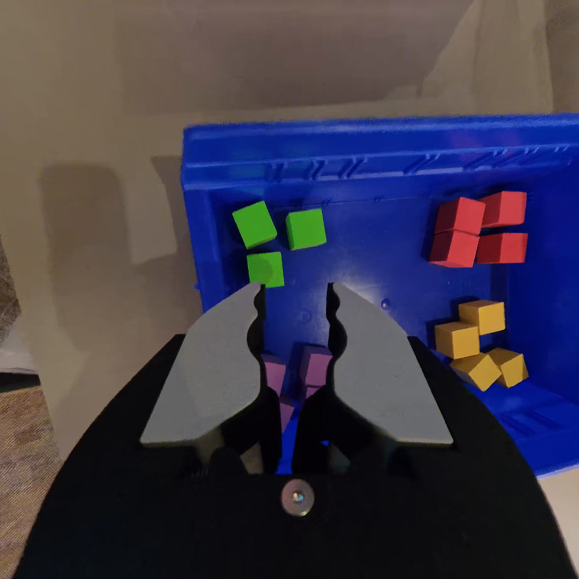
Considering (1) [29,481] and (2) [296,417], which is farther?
(1) [29,481]

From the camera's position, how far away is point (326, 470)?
0.186 m

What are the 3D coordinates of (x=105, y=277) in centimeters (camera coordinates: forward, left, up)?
(21.7, 13.9, 0.8)

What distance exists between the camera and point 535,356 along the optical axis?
0.813ft

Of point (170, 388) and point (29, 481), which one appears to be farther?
point (29, 481)

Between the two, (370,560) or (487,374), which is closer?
(370,560)

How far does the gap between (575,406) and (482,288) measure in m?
0.118

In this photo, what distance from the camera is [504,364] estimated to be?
243 mm

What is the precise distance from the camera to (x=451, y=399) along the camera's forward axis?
2.76 inches

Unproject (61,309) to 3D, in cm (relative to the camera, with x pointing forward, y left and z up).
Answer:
(21.4, 17.0, -1.6)

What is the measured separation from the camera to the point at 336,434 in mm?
72

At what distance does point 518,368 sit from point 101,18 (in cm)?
42.8

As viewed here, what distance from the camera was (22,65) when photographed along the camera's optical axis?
20.3 centimetres

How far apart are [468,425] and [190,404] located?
68mm

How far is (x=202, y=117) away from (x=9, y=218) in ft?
0.510

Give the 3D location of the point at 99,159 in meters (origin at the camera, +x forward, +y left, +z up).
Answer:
(0.213, 0.137, 0.093)

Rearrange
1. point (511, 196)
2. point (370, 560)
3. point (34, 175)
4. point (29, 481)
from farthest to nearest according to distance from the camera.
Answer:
point (29, 481)
point (511, 196)
point (34, 175)
point (370, 560)

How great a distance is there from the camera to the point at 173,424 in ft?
0.214

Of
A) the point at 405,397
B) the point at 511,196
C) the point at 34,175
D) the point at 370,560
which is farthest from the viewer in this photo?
the point at 511,196

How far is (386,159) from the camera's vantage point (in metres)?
0.169

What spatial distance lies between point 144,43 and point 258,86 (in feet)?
0.270

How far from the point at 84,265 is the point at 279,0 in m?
0.248

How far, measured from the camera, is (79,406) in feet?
0.718
